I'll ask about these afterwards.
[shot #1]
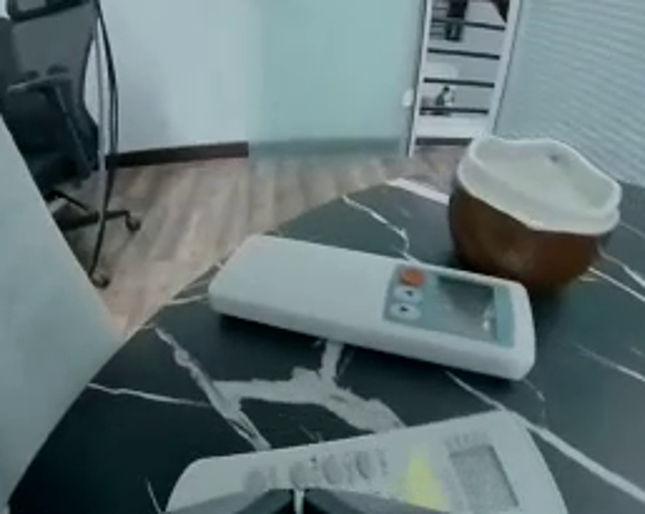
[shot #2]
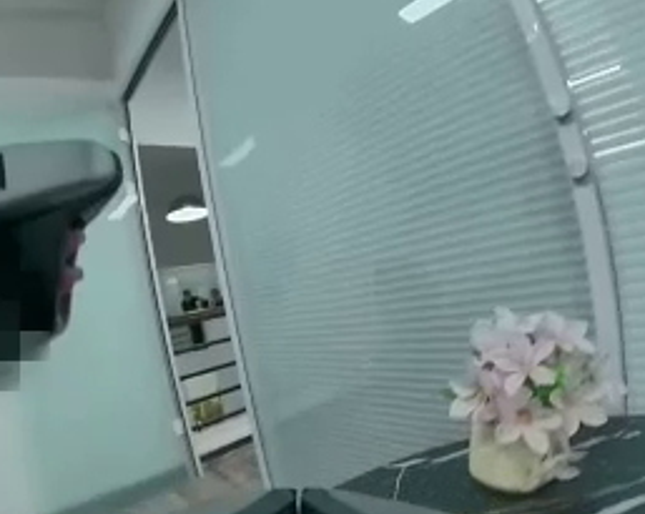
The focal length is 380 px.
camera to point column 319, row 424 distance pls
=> 1.02 metres.
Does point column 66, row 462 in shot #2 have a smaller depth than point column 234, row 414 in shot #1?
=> No.
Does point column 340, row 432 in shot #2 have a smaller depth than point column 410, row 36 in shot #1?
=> Yes.
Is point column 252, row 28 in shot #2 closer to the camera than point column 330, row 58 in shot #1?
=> Yes.
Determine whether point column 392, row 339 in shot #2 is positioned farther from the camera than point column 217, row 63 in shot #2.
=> No.
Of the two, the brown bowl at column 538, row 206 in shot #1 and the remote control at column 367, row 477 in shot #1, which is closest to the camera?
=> The remote control.
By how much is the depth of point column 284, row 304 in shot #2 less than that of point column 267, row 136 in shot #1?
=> 0.96 metres.
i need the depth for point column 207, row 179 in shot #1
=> 1.97 metres.
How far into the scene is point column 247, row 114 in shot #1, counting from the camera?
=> 1.95 metres.
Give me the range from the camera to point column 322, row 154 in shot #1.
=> 2.14 metres.
